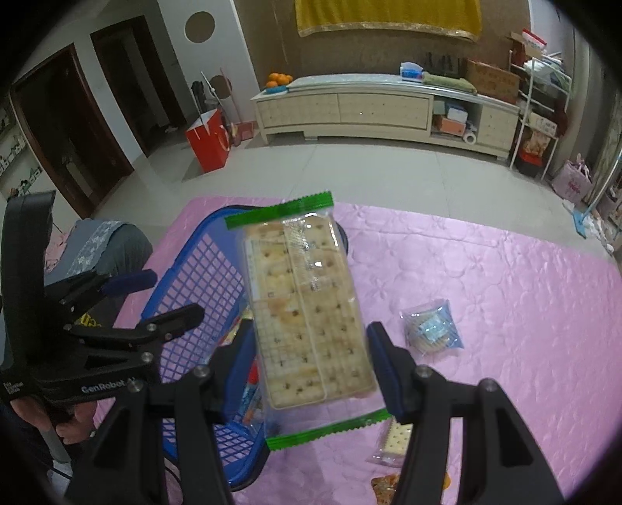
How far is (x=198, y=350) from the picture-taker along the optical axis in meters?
0.276

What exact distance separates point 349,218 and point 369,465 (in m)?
0.370

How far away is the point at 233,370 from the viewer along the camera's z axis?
78mm

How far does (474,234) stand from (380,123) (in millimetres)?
1206

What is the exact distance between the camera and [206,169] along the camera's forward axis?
4.839ft

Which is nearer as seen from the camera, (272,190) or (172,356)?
(172,356)

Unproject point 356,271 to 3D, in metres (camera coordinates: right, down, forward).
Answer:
(0.064, 0.010, 0.341)

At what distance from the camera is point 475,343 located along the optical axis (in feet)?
0.807

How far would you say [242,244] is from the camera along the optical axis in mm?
131

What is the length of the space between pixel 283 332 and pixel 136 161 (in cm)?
315.8

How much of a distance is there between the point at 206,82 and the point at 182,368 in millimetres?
2071

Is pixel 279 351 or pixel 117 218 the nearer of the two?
pixel 279 351

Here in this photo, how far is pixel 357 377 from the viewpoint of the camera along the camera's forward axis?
0.327ft

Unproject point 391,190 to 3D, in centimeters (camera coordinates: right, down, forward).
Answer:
(38.4, -35.6, 106.9)

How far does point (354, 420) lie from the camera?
0.094 meters

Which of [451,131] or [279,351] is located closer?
[279,351]

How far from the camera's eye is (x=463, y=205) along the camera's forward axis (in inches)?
37.45

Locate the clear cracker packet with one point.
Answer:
(307, 311)
